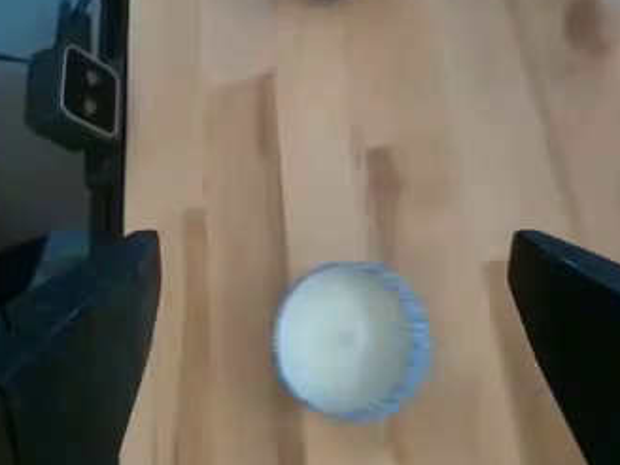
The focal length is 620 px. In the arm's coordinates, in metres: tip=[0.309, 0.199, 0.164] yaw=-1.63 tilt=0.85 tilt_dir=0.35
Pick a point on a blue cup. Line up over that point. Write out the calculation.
Blue cup: at (348, 341)
Going straight down, the gripper lands at: (487, 342)
Gap right in the image ~ -0.049 m
Gap up in the image ~ -0.001 m
Image right, in the arm's axes = (cos(yaw), sin(yaw)) = (cos(-1.63), sin(-1.63)) = (-0.059, -0.998)
Image up, in the arm's axes = (-sin(yaw), cos(yaw)) = (0.998, -0.059)
Move = gap right * image right + gap up * image up = -0.049 * (-0.059, -0.998) + (-0.001) * (0.998, -0.059) = (0.002, 0.049) m
New position = tip + move = (0.309, 0.199) + (0.002, 0.049) = (0.311, 0.248) m
Distance to move = sqrt(0.002**2 + 0.049**2) = 0.049 m
Lined up before moving (within 0.02 m)? 0.049 >= 0.02, so no
